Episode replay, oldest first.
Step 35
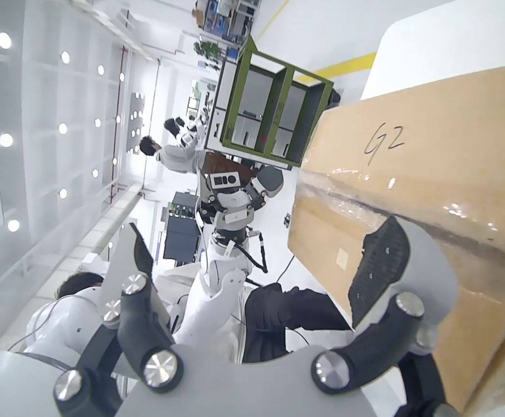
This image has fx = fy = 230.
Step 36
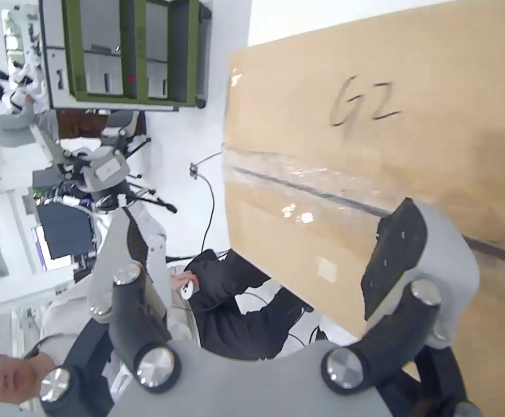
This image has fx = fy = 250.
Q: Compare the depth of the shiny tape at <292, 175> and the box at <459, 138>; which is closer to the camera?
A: box
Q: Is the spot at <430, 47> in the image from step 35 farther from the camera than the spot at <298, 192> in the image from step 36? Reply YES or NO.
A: YES.
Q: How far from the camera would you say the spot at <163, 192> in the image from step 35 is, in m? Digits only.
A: 6.4
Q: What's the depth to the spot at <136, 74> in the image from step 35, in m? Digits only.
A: 6.1
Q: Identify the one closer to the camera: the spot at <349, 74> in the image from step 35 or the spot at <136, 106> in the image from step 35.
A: spot at <349, 74> in the image from step 35
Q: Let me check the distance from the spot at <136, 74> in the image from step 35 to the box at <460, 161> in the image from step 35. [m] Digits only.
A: 7.6
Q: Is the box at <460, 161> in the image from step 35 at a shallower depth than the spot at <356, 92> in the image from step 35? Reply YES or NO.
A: YES.
